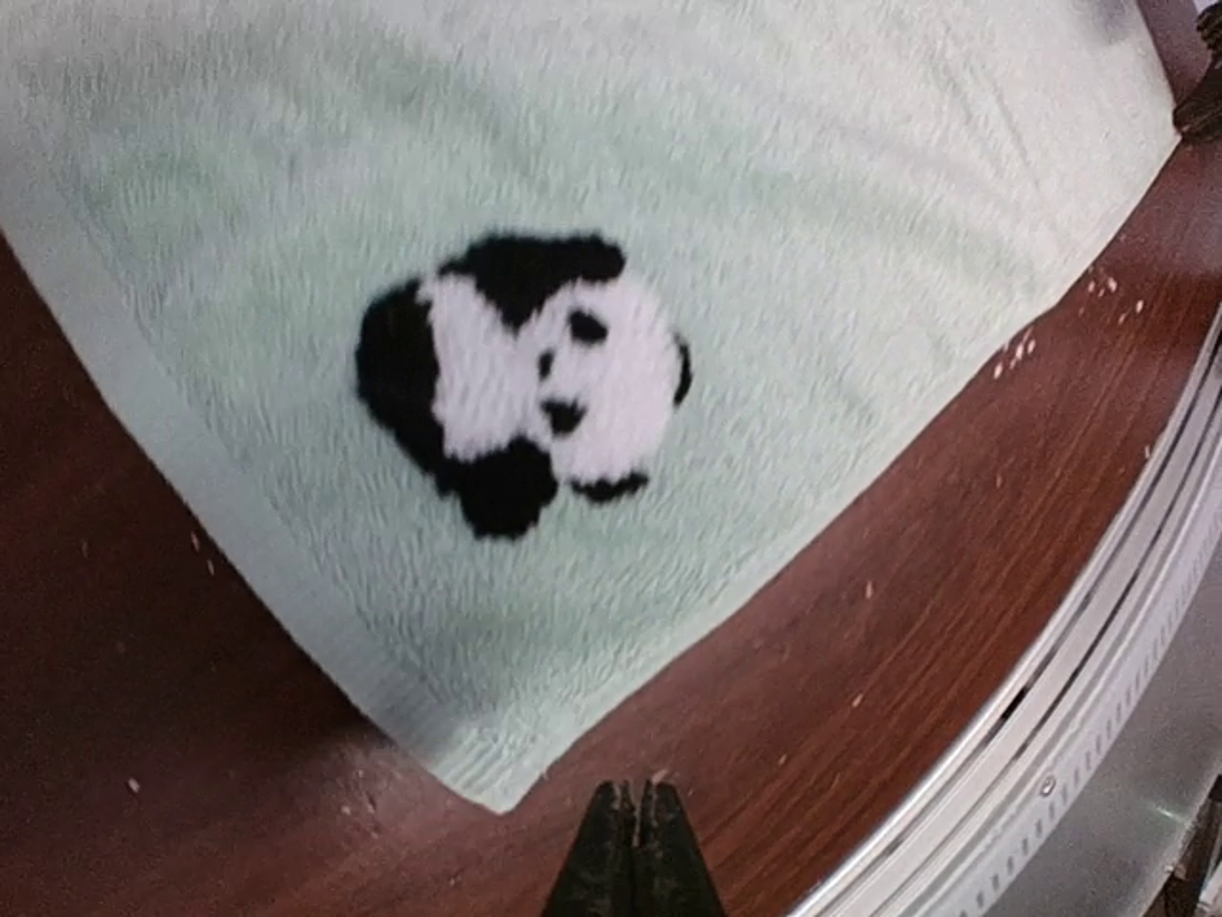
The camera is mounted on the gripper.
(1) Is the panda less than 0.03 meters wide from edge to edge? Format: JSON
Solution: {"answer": false}
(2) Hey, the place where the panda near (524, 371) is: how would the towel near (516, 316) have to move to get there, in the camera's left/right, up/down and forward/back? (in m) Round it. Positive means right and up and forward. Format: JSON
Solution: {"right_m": 0.00, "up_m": -0.01, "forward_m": 0.00}
